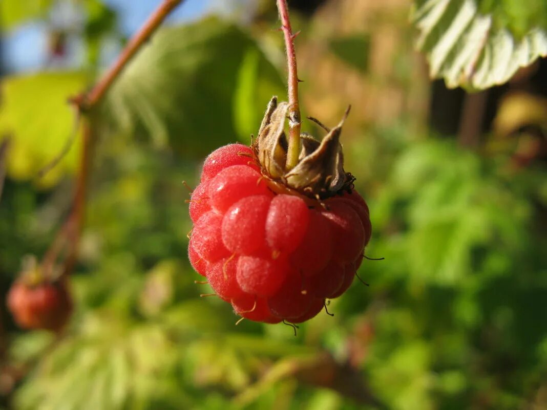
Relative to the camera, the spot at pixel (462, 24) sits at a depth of 0.094 m.
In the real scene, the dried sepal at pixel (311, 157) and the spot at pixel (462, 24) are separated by 0.033 m, point to point.
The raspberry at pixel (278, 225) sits 0.072 m from the camera.
